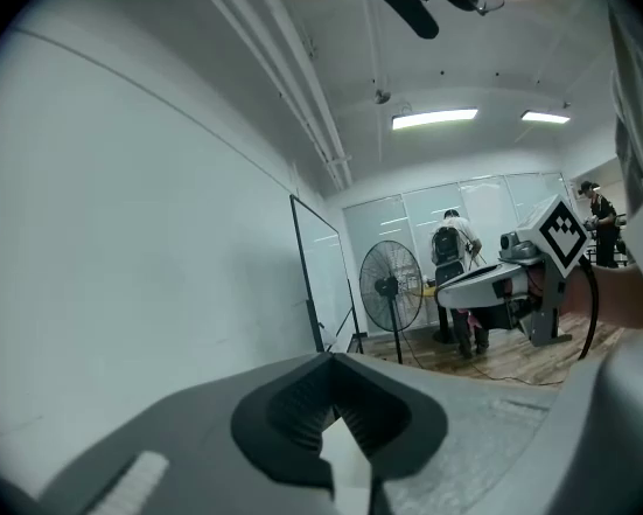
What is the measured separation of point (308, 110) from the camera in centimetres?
134.8

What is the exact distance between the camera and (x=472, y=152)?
253.4 centimetres

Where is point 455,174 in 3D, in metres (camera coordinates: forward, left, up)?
(2.627, -2.473, 1.581)

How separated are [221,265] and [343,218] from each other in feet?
8.447

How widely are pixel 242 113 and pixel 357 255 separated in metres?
2.502

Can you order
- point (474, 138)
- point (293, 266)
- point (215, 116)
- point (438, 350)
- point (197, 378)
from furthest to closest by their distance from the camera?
point (474, 138), point (438, 350), point (293, 266), point (215, 116), point (197, 378)

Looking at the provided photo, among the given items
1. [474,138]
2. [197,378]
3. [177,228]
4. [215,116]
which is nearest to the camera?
[197,378]

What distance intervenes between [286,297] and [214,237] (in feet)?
2.196

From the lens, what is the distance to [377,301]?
4.925ft

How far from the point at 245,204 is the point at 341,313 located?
1047mm

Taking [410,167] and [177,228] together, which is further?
[410,167]

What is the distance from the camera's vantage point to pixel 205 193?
29.54 inches

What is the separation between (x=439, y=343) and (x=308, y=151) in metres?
3.586

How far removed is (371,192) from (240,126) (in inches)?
95.38

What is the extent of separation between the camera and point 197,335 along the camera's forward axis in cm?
56.2

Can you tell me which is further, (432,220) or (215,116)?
(432,220)

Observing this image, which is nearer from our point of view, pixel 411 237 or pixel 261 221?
pixel 261 221

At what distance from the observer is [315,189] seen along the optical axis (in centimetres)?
285.7

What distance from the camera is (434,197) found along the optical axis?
2744 millimetres

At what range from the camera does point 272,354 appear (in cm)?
93.2

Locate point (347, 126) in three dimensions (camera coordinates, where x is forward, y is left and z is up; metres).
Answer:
(2.586, -0.408, 2.212)

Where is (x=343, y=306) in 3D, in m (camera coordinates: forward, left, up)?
(1.475, -0.190, -0.424)

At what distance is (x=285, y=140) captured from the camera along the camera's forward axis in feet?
6.468
